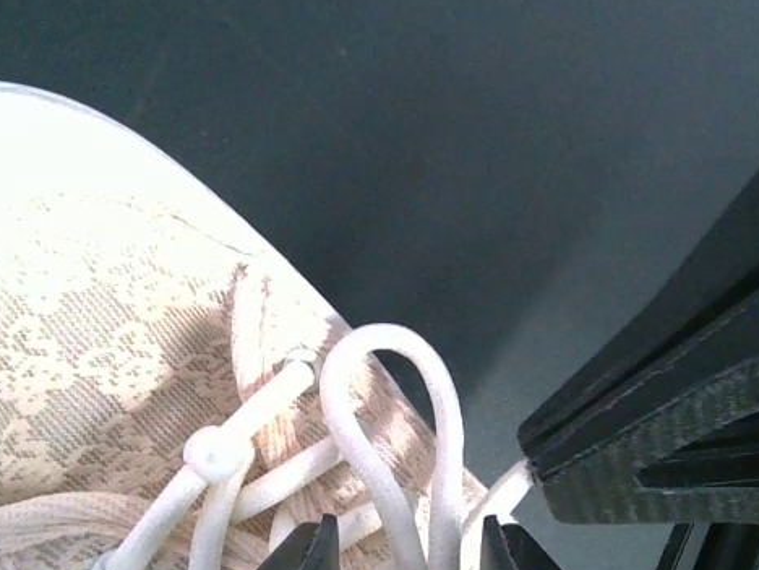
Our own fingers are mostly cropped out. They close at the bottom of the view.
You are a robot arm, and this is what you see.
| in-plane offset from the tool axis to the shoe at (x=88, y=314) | 5.9 centimeters left; 2.5 centimeters up |
